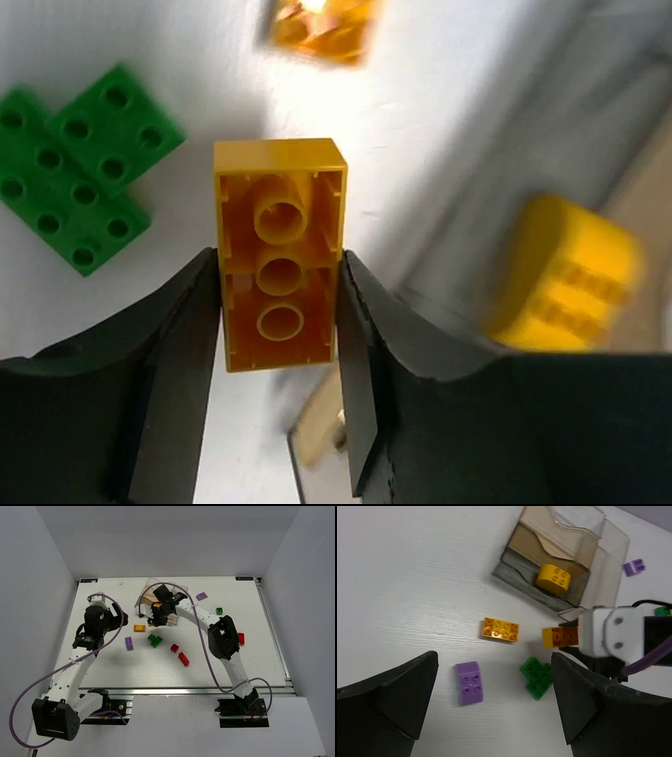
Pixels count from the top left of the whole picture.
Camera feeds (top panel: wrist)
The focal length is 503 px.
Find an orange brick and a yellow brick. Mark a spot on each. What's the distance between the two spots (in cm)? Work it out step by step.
Orange brick: pixel (279, 212), depth: about 12.8 cm
Yellow brick: pixel (564, 275), depth: about 18.1 cm
Difference across the image: about 10.4 cm
Depth difference = 18.1 - 12.8 = 5.3 cm
Straight-line distance = sqrt(difference across the image^2 + depth difference^2) = sqrt(10.4^2 + 5.3^2) = 11.7 cm
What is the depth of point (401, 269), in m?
0.217
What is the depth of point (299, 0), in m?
0.159
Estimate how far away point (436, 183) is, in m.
0.209
